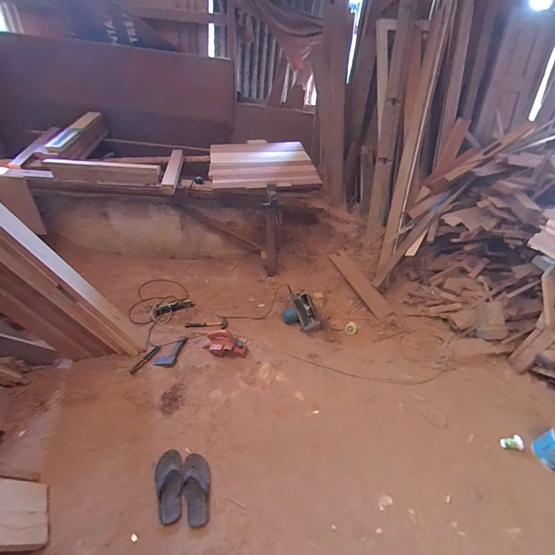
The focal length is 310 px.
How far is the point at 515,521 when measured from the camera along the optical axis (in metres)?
1.382

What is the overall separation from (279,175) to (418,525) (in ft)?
7.060

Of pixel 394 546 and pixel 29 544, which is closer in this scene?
pixel 29 544

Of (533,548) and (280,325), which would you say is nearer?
(533,548)

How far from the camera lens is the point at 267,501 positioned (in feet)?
4.377

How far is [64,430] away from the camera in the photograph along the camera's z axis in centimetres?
150.4

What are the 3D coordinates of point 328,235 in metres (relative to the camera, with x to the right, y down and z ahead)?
(0.433, -0.355, 2.620)

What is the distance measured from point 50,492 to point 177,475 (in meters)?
0.517

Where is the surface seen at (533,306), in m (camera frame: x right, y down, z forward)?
(1.791, 0.200, 2.141)

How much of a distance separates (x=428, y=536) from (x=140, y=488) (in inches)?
48.72

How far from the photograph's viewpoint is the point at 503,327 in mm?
2048

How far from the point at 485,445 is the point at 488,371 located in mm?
530

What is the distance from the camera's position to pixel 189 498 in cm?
129.5

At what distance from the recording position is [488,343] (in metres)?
2.047

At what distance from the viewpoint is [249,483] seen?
1374mm

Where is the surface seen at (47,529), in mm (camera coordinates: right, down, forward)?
(-891, 977, 1188)

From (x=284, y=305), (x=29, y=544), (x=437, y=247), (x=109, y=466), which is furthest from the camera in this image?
(x=437, y=247)

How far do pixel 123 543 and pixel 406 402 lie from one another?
1490 mm

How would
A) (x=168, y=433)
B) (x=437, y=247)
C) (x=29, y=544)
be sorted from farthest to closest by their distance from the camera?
(x=437, y=247) → (x=168, y=433) → (x=29, y=544)

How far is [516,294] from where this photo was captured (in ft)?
6.975

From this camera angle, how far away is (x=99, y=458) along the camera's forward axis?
1409 mm
